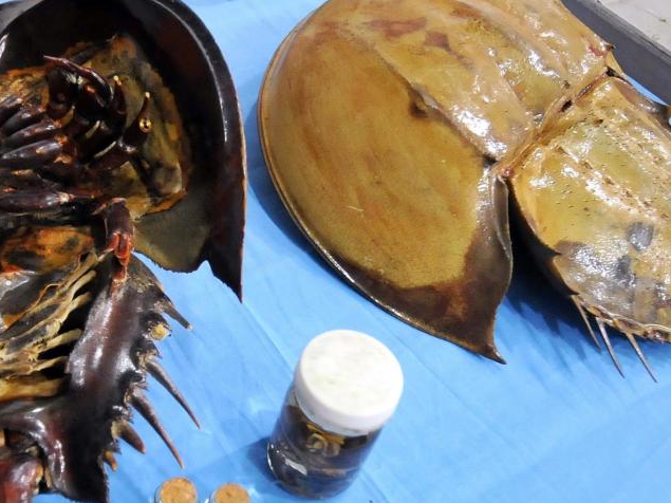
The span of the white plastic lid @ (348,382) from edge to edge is 5 cm.
